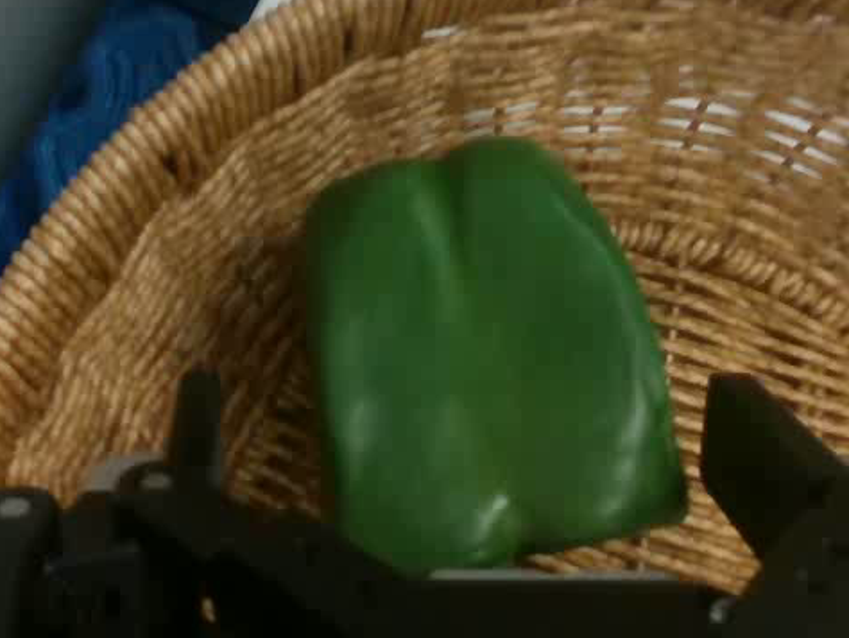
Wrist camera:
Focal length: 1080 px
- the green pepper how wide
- Close to 5.8cm.
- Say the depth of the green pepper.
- That's 18.2cm.
